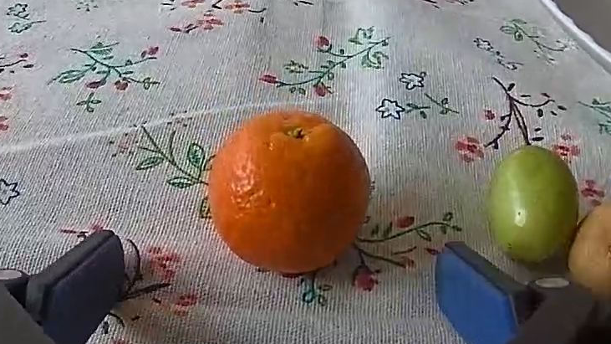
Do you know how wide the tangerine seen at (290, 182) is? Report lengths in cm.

I'd put it at 3.9cm.

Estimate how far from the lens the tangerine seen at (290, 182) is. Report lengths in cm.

Close to 14.1cm.

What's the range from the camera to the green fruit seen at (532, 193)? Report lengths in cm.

Roughly 15.5cm from the viewpoint.

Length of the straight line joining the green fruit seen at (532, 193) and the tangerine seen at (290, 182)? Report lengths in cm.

Just about 6.6cm.

